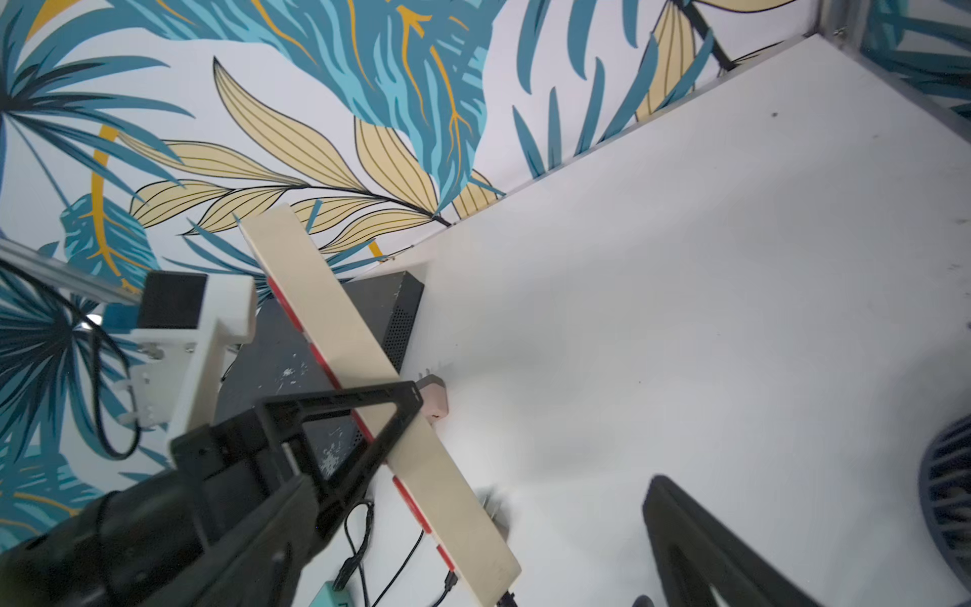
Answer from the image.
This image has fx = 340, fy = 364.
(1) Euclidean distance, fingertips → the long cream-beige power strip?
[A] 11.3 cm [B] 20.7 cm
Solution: A
